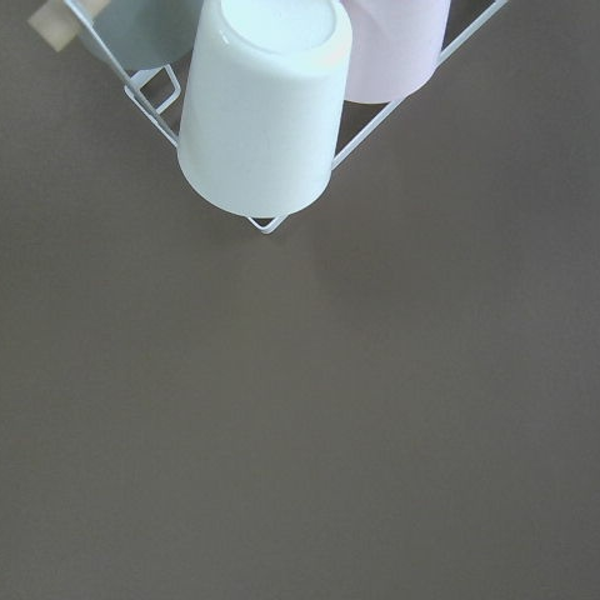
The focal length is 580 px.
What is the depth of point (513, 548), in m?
0.338
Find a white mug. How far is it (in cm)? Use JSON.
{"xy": [268, 71], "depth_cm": 19.3}
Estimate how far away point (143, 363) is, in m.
0.357
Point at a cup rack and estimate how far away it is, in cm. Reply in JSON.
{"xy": [356, 136], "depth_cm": 34.9}
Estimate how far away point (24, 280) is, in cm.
36.5
